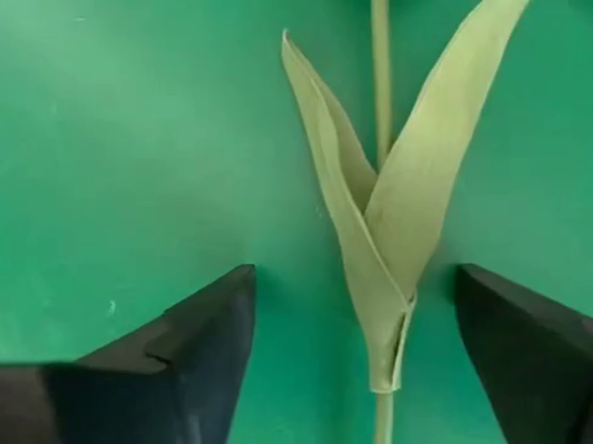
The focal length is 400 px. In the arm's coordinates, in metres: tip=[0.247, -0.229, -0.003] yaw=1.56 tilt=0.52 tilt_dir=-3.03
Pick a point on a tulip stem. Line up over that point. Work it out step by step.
Tulip stem: pixel (382, 74)
Spot straight below the gripper: (350, 286)
Offset right in the picture ≈ 0.009 m
Offset up in the picture ≈ 0.055 m
Picture right, in the arm's axes = (cos(yaw), sin(yaw)) = (cos(1.56), sin(1.56)) = (0.011, 1.000)
Picture up, in the arm's axes = (-sin(yaw), cos(yaw)) = (-1.000, 0.011)
Move = offset right × picture right + offset up × picture up = 0.009 × (0.011, 1.000) + 0.055 × (-1.000, 0.011) = (-0.055, 0.010) m
Target = tip + move = (0.247, -0.229) + (-0.055, 0.010) = (0.192, -0.219) m
Length of the move = √((-0.055)² + 0.010²) = 0.056 m
Lined up before the move (within 0.02 m)? 0.056 ≥ 0.02, so no
